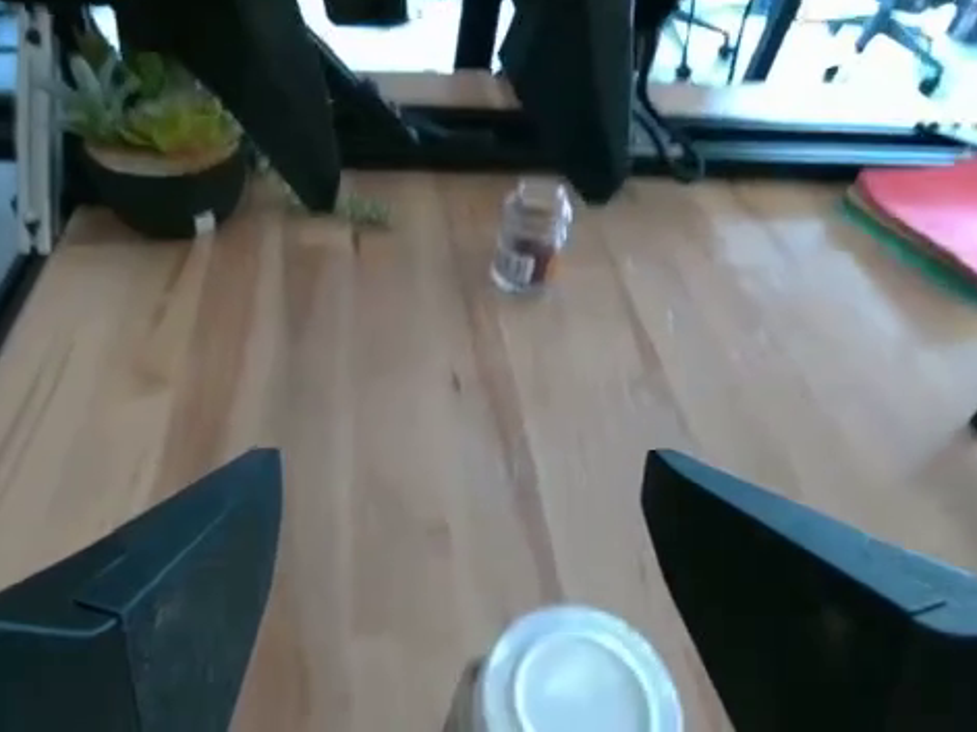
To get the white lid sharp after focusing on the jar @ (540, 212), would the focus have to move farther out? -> no
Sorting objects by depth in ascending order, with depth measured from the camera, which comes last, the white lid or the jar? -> the jar
